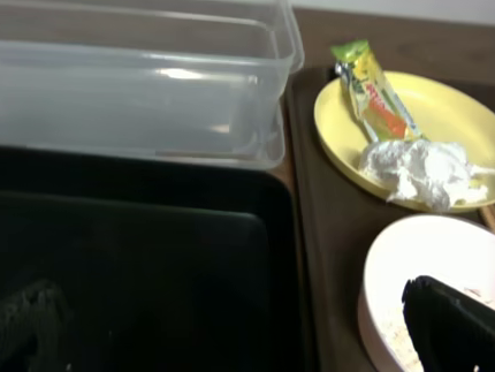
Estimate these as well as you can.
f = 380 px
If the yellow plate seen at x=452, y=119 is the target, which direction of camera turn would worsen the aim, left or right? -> left
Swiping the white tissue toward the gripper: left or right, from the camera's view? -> left
